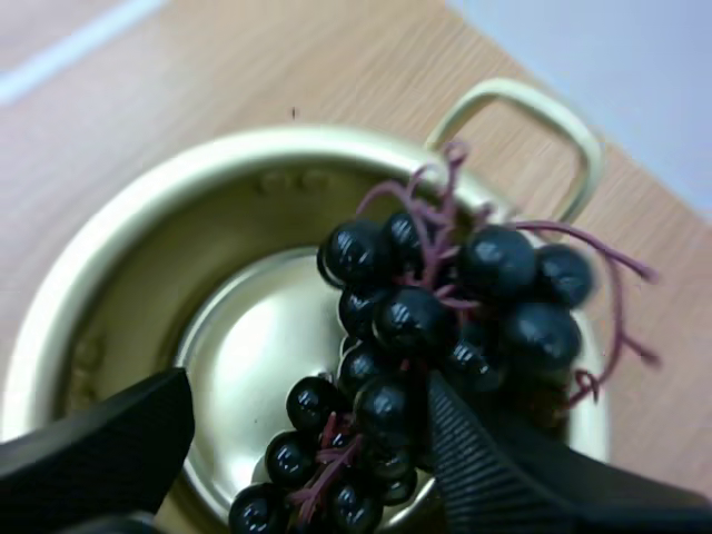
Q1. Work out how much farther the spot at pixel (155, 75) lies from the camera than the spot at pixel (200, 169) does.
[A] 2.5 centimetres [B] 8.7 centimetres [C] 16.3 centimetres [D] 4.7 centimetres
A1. [B]

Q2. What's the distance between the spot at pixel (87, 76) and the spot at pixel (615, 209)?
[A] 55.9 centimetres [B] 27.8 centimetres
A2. [B]

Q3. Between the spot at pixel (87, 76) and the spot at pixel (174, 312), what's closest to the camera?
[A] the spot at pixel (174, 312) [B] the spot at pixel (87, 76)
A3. [A]

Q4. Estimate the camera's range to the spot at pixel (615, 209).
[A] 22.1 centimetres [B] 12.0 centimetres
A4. [A]

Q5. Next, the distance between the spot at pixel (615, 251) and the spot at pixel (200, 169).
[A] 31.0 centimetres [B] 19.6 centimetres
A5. [B]

